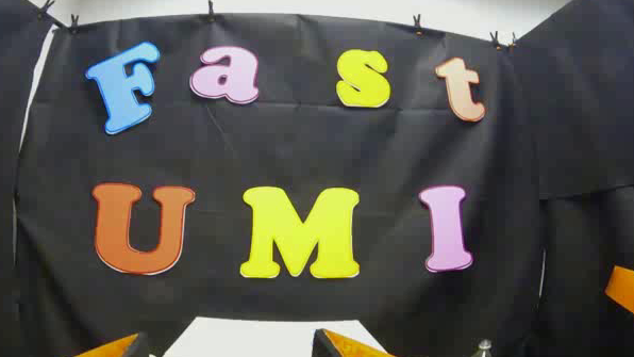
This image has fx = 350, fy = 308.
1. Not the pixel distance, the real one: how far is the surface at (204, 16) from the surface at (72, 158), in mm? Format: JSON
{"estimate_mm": 727}
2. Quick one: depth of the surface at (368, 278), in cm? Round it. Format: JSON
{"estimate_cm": 94}
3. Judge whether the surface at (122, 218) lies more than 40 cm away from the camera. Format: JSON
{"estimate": true}
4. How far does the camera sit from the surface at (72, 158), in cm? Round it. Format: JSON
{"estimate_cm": 82}
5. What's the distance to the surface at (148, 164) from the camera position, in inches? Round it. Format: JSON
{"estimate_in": 35}
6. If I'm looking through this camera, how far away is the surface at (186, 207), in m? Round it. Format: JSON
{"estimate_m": 0.89}
